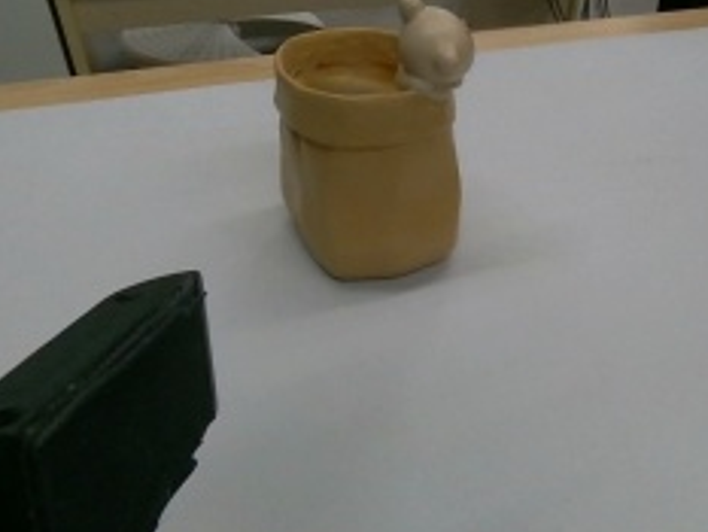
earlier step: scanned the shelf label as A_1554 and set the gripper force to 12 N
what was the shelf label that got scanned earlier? A_1554
How big is the depth gap between the point at (253, 80) and the point at (505, 266)? Report lengths in millimetres. It's 201 millimeters farther away.
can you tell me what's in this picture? a tan pot shaped like a sack with a little animal figure on its rim stands on a white tabletop, with a dark gripper part at the lower left.
From the camera's viewpoint, is the point at (320, 117) closer in than the point at (50, 360)? Reply YES or NO. NO
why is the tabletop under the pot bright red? it isn't red, it's white.
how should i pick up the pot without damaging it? grip it gently around the body and avoid pulling on the little figure on the rim.
which is deeper the point at (120, 390) or the pot at (372, 156) Probably the pot at (372, 156).
Looking at this photo, what's the depth of the point at (44, 363)? Report lengths in millimetres. Somewhere near 73 millimeters.
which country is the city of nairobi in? nairobi is in kenya.
